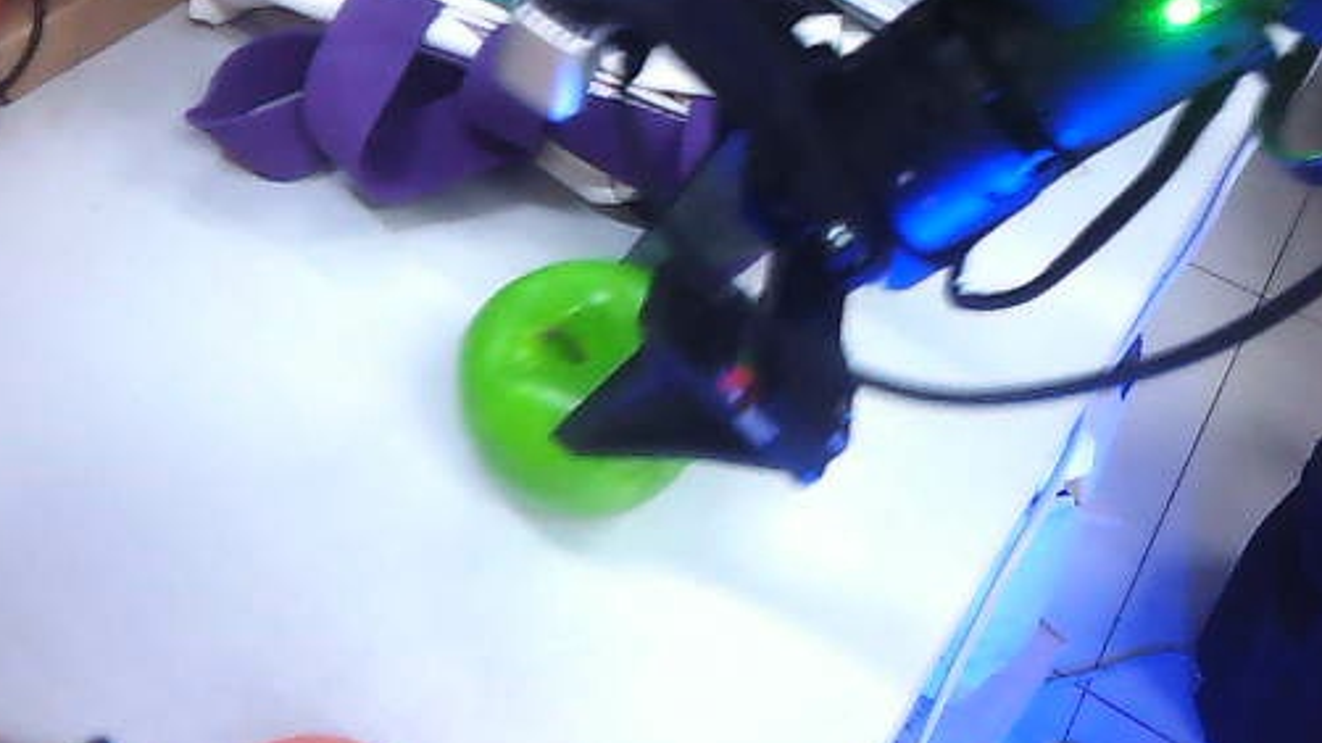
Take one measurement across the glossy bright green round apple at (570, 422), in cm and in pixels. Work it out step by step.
Real size ~ 7.7 cm
Edges: (542, 269), (587, 512)
Size in pixels = sqrt((587 - 542)**2 + (512 - 269)**2) = 247 px
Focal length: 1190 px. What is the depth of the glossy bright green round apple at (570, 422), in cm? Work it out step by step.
Depth = focal length * real size / size in pixels = 1190 * 7.7 / 247 = 37.1 cm
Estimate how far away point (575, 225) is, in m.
0.478
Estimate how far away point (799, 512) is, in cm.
40.1
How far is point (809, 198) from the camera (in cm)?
28.9
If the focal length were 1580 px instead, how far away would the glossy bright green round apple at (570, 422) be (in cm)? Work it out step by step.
Depth = focal length * real size / size in pixels = 1580 * 7.7 / 247 = 49.3 cm
